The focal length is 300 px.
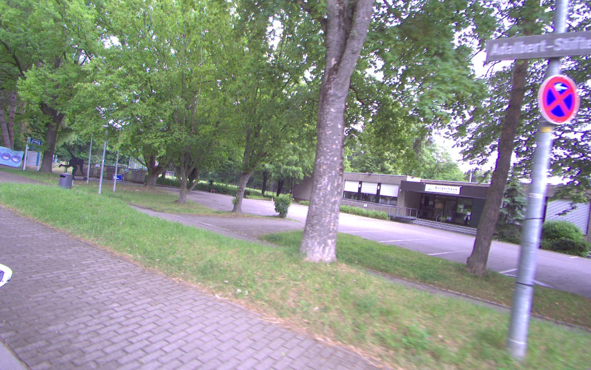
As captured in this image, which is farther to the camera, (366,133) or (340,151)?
(366,133)

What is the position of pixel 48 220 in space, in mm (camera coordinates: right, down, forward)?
(-5115, 548, 6247)

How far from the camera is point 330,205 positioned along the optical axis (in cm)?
542

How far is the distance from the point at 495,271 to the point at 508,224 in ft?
46.0

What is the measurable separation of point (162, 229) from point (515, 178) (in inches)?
599

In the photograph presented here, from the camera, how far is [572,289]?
9.70 m

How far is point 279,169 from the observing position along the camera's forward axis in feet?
128

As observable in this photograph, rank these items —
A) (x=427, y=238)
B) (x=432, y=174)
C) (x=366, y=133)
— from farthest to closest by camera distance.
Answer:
(x=432, y=174), (x=427, y=238), (x=366, y=133)

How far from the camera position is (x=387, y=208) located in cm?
3113

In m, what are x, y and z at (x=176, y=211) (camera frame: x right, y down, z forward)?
(-6.16, 0.93, 15.54)

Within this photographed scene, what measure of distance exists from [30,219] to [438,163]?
261 ft

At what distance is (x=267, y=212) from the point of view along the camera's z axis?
24.2m

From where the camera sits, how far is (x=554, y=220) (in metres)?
20.6

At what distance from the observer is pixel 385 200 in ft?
126

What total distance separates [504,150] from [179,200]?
63.4 ft

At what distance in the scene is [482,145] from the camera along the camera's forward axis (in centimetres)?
1180

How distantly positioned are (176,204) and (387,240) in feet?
41.3

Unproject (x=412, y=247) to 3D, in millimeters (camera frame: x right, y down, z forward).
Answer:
(5479, 2474, 14448)

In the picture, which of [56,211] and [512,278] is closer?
[56,211]

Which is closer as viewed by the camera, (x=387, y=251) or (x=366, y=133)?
(x=366, y=133)

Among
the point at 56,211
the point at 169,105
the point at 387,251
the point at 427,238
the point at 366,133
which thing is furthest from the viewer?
the point at 427,238

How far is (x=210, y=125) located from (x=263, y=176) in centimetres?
2985

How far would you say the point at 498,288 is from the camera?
29.2ft
